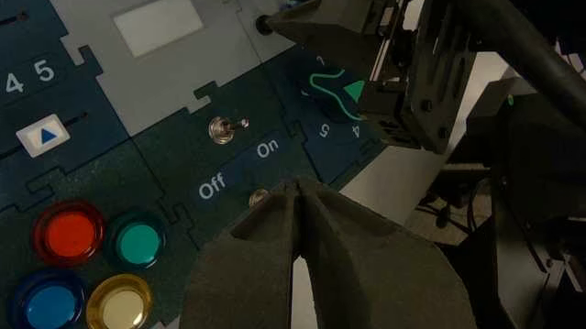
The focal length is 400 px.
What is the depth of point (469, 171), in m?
0.401
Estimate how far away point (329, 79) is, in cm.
27.3
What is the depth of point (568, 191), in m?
0.354
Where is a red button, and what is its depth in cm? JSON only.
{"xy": [70, 224], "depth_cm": 19.0}
